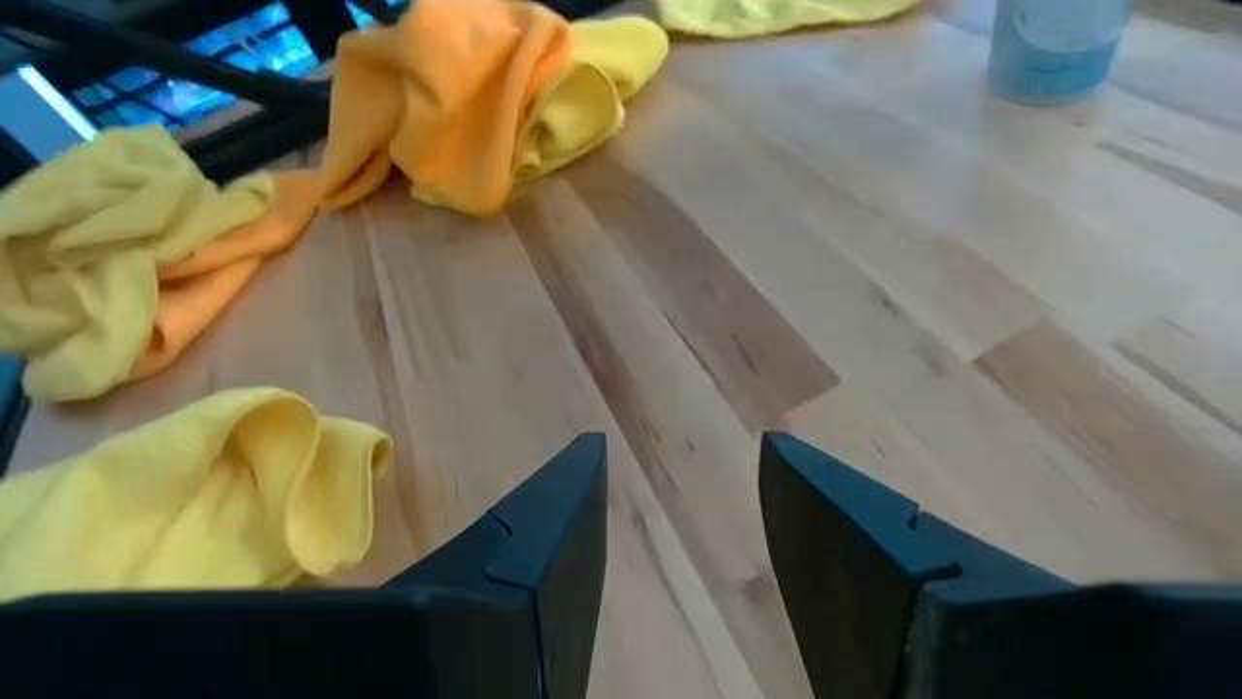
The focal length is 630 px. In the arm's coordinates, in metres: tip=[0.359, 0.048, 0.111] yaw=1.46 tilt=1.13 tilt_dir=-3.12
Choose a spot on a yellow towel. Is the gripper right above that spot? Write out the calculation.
Yellow towel: pixel (218, 501)
Going straight down, the gripper lands at: (776, 669)
Gap right in the image ≈ -0.212 m
Gap up in the image ≈ 0.069 m
Image right, in the arm's axes = (cos(yaw), sin(yaw)) = (cos(1.46), sin(1.46)) = (0.111, 0.994)
Image up, in the arm's axes = (-sin(yaw), cos(yaw)) = (-0.994, 0.111)
Move = gap right × image right + gap up × image up = -0.212 × (0.111, 0.994) + 0.069 × (-0.994, 0.111) = (-0.092, -0.203) m
New position = tip + move = (0.359, 0.048) + (-0.092, -0.203) = (0.267, -0.155) m
Distance to move = √((-0.092)² + (-0.203)²) = 0.223 m
Lined up (within 0.02 m)? 0.223 ≥ 0.02, so no
